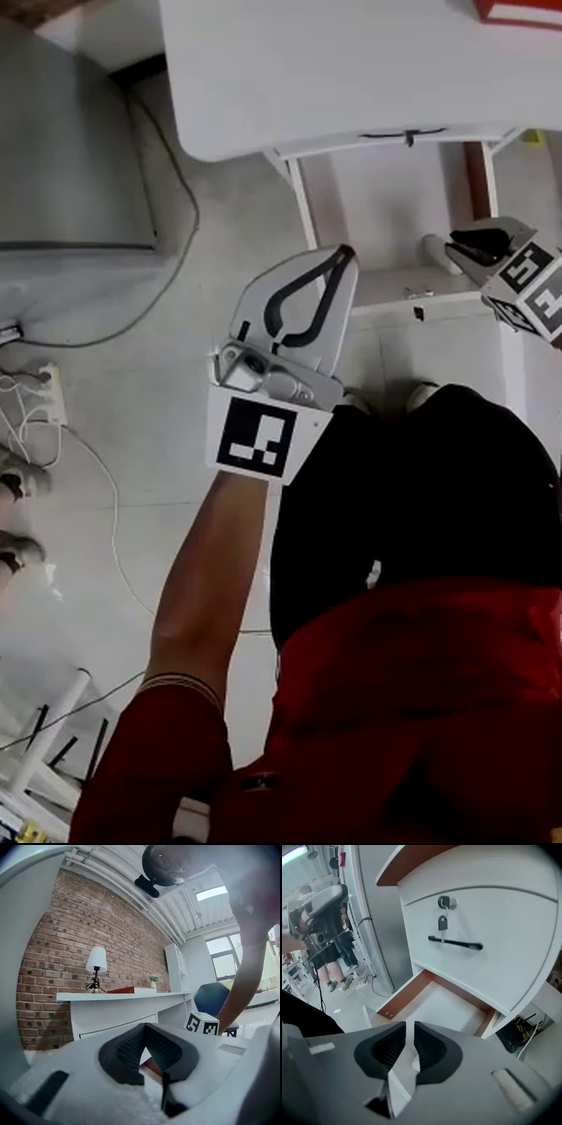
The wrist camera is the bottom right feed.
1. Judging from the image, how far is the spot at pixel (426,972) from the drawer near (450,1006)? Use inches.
6.3 inches
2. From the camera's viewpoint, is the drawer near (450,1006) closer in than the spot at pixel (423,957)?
no
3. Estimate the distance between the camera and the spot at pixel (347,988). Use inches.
38.1 inches
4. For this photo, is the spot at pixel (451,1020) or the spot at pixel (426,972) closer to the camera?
the spot at pixel (451,1020)
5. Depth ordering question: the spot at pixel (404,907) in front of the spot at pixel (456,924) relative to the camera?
no
